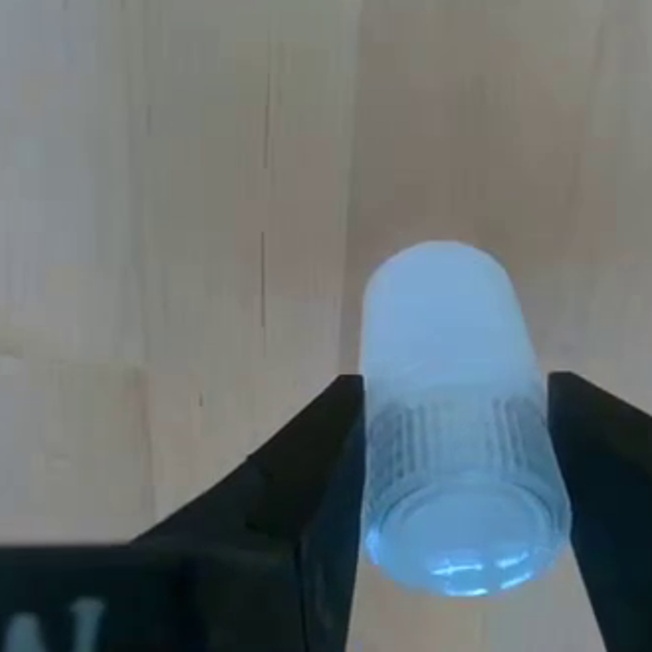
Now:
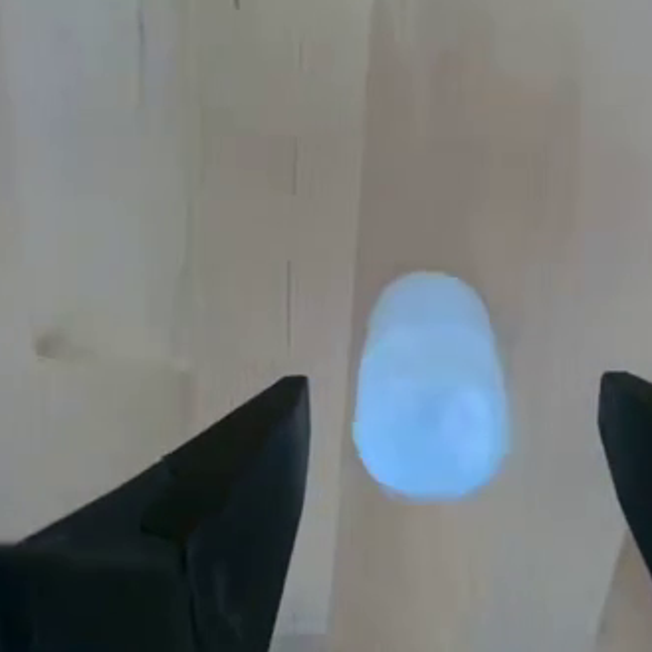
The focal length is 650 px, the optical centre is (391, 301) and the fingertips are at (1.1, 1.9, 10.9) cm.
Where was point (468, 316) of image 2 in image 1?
[497, 295]
